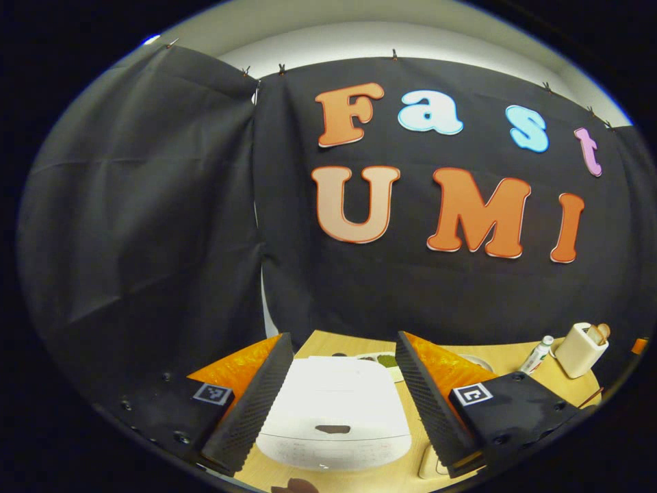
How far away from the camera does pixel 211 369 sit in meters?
0.09

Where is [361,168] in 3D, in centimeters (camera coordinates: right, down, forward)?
(11.2, -31.7, 72.6)

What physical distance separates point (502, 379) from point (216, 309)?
2.982 feet

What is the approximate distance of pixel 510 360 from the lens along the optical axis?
1.532ft

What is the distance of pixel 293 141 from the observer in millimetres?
823

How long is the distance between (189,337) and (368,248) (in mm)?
771

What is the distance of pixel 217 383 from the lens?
3.07 inches

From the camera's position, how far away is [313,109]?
28.98 inches

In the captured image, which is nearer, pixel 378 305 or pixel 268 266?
pixel 378 305

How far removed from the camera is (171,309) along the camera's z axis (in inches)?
21.89

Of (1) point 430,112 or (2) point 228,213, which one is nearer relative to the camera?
(1) point 430,112

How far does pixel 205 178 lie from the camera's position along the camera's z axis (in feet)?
2.19

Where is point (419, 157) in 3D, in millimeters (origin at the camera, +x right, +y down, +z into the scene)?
(302, -343, 639)

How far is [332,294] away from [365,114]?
84.3cm

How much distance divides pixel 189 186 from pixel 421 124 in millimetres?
830

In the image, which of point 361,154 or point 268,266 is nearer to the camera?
point 361,154

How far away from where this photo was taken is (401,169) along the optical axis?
26.45 inches
